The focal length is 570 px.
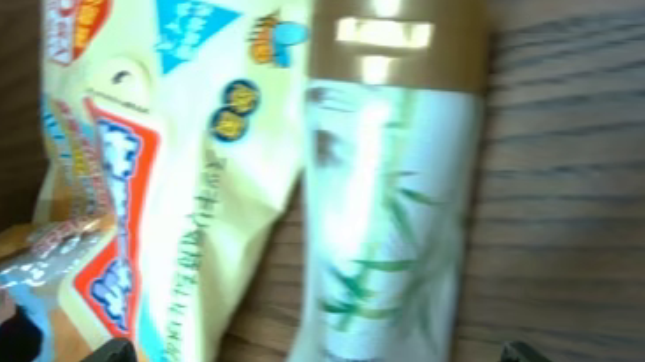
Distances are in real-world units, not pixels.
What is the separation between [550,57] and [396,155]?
62mm

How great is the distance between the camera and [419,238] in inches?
5.52

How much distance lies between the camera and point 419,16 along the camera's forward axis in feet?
0.44

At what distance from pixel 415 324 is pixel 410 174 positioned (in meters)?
0.04

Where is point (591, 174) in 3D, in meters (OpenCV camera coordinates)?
(0.074, -0.002, 0.159)

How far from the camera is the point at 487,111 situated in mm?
171

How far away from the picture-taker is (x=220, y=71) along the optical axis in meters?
0.17

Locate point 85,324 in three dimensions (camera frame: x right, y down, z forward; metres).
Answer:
(-0.086, 0.052, 0.206)

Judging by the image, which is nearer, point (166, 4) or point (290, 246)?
point (166, 4)

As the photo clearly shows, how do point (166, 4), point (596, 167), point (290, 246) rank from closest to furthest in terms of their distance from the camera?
point (596, 167) < point (166, 4) < point (290, 246)

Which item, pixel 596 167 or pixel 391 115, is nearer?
pixel 391 115

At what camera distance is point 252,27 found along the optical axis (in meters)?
0.17

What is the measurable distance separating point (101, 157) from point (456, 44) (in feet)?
0.40

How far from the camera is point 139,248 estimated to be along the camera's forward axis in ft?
0.59

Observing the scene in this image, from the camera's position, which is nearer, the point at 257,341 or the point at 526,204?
the point at 526,204

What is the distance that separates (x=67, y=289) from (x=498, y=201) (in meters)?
0.16

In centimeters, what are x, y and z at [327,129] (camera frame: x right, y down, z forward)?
(0.1, -1.3, 14.5)

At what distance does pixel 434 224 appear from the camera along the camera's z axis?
0.466 feet

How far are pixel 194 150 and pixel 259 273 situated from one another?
6.1cm

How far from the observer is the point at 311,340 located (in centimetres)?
15.4

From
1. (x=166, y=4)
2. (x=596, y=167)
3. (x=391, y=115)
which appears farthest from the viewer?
(x=166, y=4)

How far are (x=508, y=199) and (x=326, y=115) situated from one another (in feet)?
0.21

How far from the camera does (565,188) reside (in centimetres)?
16.2
